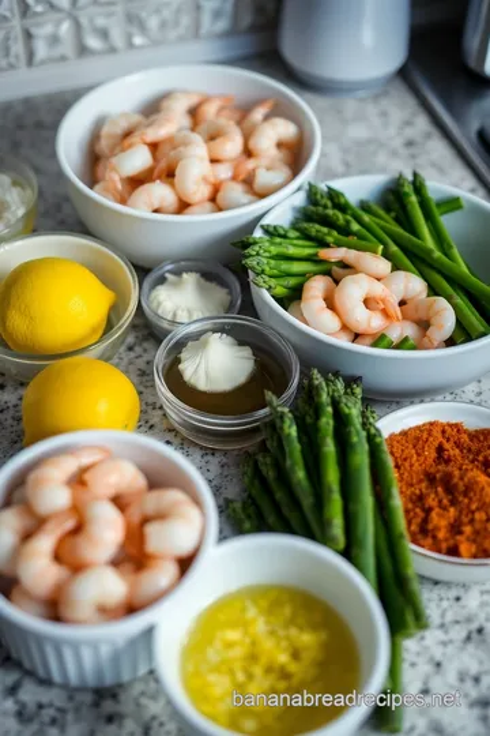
Q: Out of the white ceramic bowl at pixel (173, 228) and the spot at pixel (181, 499), which is closer in?
A: spot at pixel (181, 499)
Q: Report the depth difference of the bowl of raw shrimp at pixel (184, 160) with respect to the green asparagus spear at pixel (392, 517). [centimeters] A rough figure will do. Digits only.
A: 14
Q: In this picture, how far from the camera is the bundle of asparagus at pixel (336, 498) in centimeters? A rough figure will do. Digits only.
A: 75
Q: Is it more than 100 centimetres from the camera to the yellow lemon at pixel (78, 400)?
A: no
